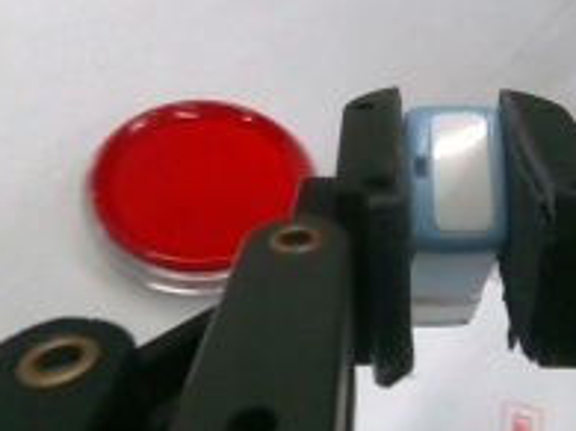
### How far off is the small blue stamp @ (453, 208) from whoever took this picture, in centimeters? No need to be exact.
Its depth is about 10 centimeters.

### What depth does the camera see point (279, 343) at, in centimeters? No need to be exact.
I'd say 6 centimeters.

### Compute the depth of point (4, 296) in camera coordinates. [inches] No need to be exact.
Point (4, 296) sits about 9 inches away.

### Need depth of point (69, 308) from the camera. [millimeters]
Around 217 millimeters.

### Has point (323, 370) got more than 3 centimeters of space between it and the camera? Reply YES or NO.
YES.

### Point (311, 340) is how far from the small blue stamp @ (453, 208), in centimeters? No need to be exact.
Best guess: 4 centimeters.

